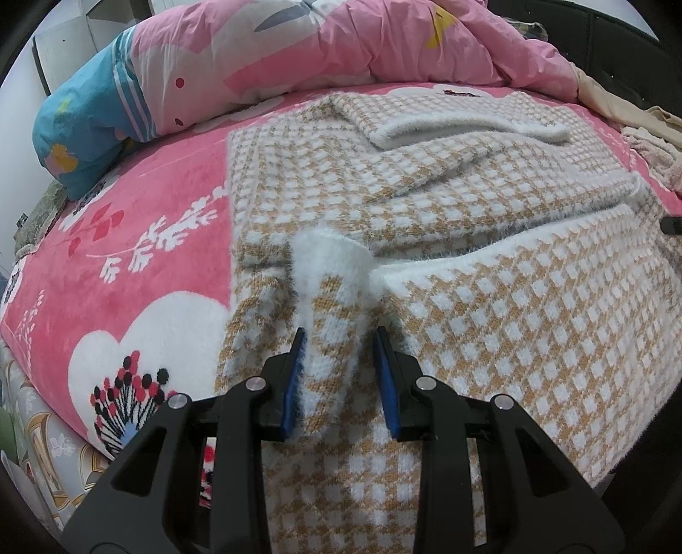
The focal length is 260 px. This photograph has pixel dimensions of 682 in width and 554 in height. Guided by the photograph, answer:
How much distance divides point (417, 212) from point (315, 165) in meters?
0.081

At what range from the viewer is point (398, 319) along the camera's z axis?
4.38 inches

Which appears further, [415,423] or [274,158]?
[274,158]

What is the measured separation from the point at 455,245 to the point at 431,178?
0.046 meters

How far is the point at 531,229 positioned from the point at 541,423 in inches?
4.12

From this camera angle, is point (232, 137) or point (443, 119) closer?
point (443, 119)

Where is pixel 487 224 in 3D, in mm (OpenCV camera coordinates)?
(78, -25, 124)

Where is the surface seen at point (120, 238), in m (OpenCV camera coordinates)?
(-0.259, -0.039, 0.223)

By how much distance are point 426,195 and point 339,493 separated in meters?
0.158

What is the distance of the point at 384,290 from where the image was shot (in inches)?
4.65

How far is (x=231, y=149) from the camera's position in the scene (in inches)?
8.18

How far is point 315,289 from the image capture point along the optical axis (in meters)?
0.104

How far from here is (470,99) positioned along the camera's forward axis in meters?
0.217

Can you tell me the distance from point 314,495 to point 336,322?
8.0cm

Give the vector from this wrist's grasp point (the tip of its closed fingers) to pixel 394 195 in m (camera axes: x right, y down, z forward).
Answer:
(0.030, -0.079, 0.016)

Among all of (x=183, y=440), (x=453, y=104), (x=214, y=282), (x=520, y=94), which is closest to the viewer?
(x=183, y=440)

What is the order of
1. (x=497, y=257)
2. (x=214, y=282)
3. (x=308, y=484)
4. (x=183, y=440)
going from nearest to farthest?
(x=183, y=440), (x=308, y=484), (x=497, y=257), (x=214, y=282)

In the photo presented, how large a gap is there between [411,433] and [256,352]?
81 millimetres

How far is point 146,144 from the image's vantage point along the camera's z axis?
0.442m

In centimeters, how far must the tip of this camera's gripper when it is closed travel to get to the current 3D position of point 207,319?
8.5

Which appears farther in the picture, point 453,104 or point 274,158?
point 453,104

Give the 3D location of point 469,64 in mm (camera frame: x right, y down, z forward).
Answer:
(239, -392, 336)

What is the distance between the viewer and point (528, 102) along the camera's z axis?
214 mm

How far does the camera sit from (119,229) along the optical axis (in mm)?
236

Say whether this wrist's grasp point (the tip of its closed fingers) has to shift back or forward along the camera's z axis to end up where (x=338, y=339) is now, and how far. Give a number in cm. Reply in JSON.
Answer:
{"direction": "back", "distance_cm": 3.5}

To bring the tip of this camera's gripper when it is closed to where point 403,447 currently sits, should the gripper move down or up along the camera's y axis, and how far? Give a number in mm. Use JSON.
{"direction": "down", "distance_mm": 38}

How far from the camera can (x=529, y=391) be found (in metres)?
0.086
